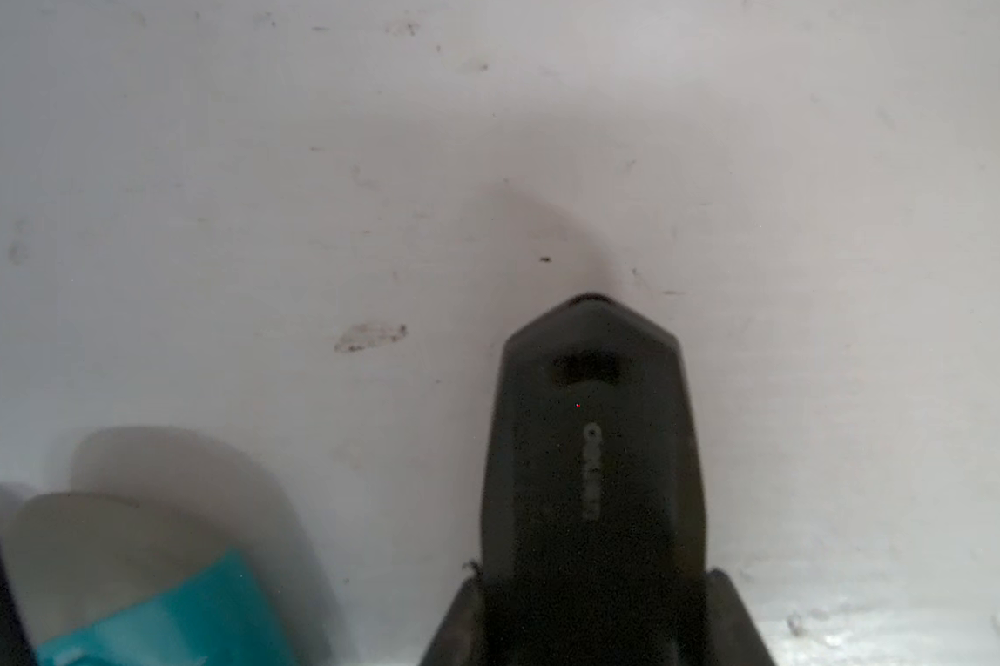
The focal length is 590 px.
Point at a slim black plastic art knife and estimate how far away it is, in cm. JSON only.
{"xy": [593, 463], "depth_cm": 8.1}
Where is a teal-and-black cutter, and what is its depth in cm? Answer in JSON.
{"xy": [148, 662], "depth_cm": 9.1}
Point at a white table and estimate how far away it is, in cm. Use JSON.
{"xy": [926, 117], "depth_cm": 10.6}
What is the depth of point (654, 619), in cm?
7.7
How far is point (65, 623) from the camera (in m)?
0.092
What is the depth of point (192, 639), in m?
0.092
